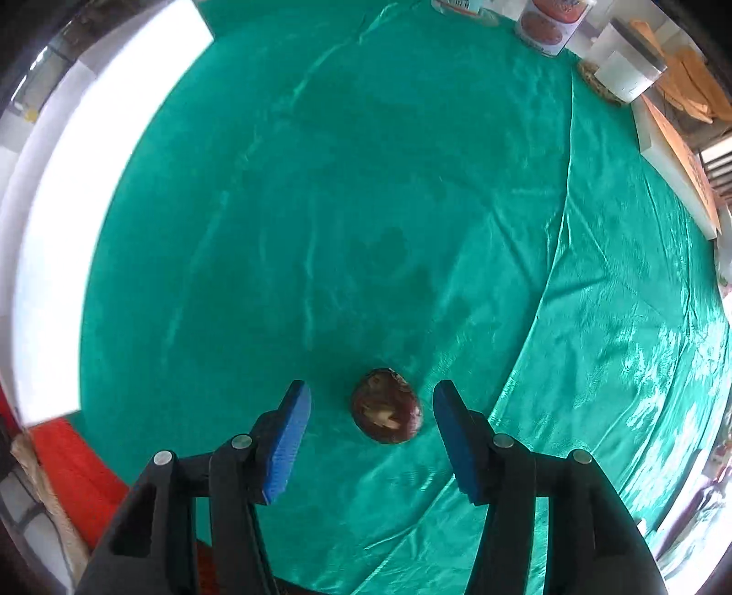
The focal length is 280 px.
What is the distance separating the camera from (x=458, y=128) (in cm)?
19.4

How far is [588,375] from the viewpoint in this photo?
0.192 metres

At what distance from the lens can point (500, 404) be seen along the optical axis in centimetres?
19.4

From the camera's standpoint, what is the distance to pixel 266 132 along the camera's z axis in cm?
19.6

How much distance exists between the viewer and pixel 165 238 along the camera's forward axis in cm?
19.9

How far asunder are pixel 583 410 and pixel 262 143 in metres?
0.371

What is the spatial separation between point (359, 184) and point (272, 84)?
155 mm

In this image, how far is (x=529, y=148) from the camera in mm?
192

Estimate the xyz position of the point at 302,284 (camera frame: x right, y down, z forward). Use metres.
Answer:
(-0.048, -0.021, 0.197)

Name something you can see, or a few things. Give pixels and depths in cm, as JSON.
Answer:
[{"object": "dark brown round fruit", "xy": [386, 410], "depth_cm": 16.8}]

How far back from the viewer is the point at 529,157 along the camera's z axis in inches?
7.58

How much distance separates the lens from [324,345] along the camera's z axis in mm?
197

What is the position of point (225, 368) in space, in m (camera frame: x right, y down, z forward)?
(-0.114, 0.042, 0.198)

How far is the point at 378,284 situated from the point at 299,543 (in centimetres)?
25.1

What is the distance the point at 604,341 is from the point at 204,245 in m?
0.360
